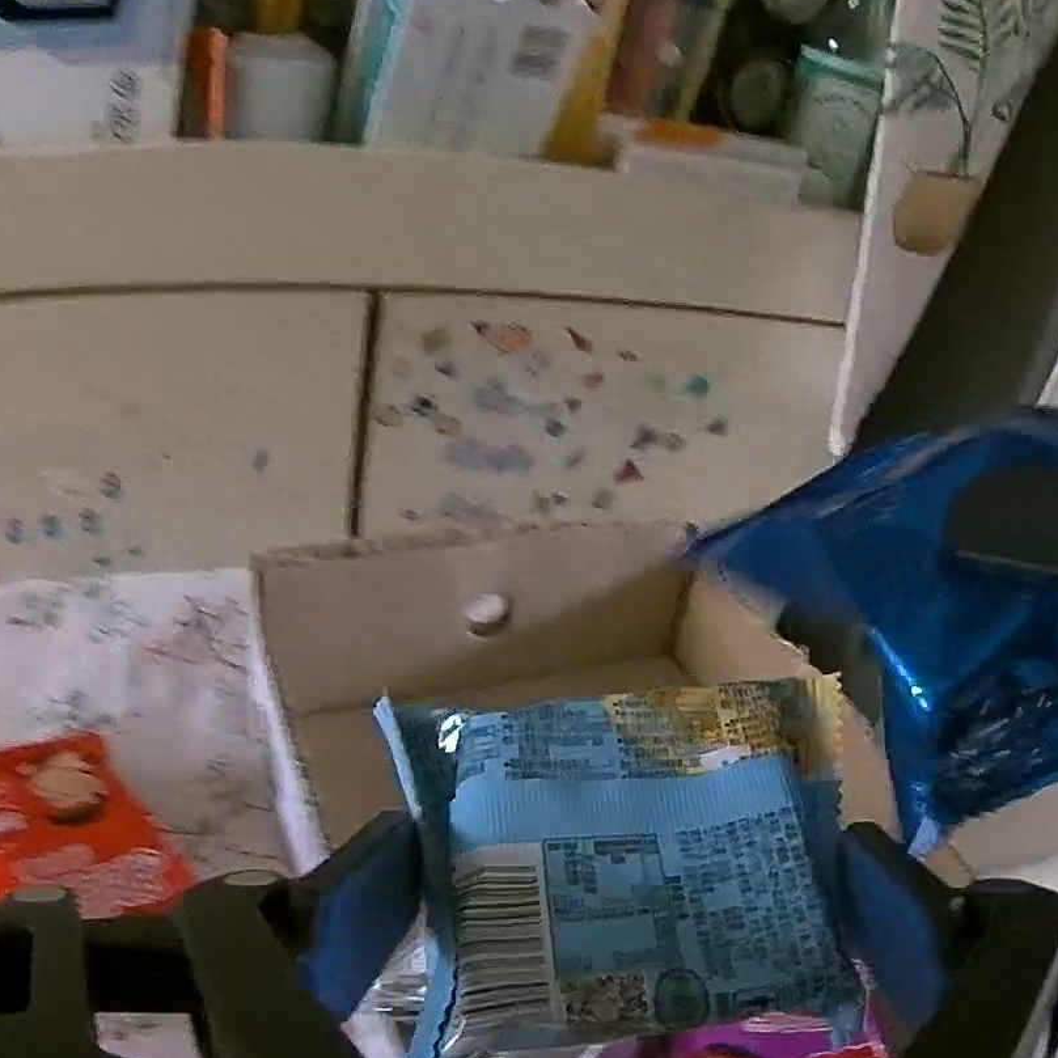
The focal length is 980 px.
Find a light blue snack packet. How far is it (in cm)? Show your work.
Pixel: (633, 855)
Edges: (427, 893), (830, 868)
Span in pixels = sqrt((830 - 427)^2 + (893 - 868)^2) = 404 px
Real span ≈ 5.4 cm
Distance = focal length * real span / span in pixels = 980 * 5.4 / 404 = 13.1 cm
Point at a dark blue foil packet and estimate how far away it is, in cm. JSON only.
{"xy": [1018, 678], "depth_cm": 12.9}
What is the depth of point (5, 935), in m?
0.075
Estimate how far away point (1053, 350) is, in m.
0.482
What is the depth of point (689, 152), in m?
0.405
